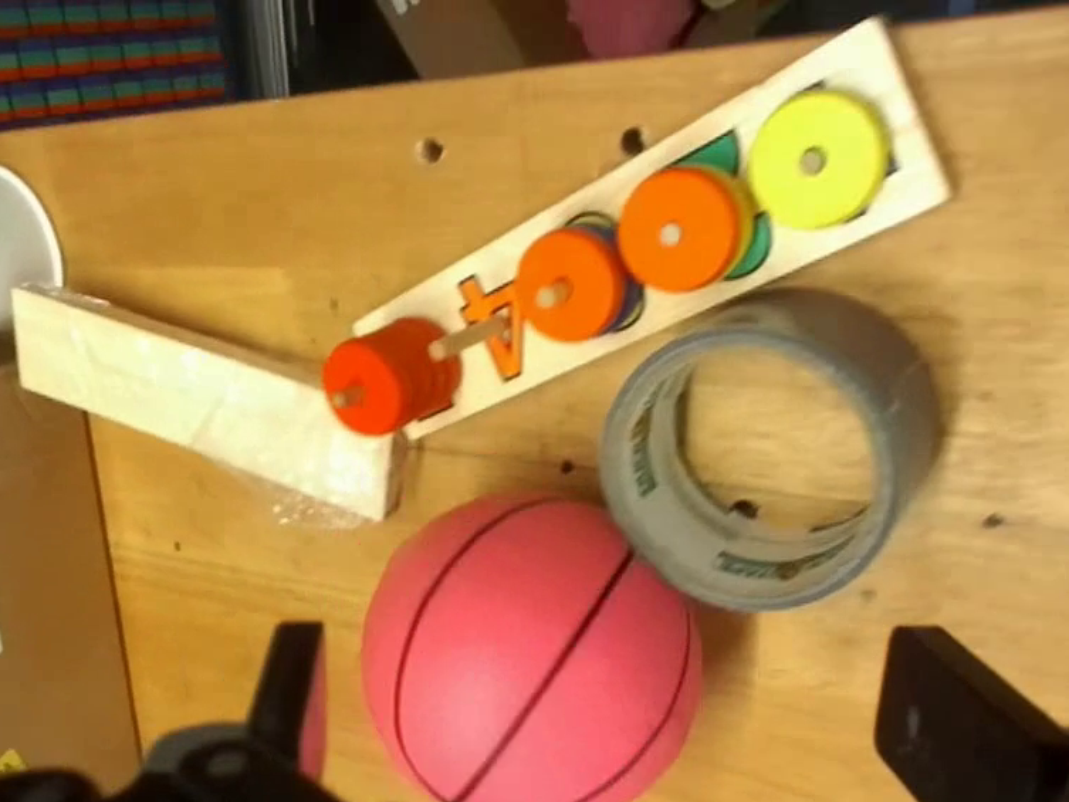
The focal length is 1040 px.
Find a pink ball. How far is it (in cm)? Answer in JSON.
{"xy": [528, 633], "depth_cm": 33.3}
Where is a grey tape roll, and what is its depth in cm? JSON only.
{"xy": [750, 565], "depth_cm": 34.0}
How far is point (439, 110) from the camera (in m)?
0.377
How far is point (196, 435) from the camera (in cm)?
48.6
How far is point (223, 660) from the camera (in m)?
0.593
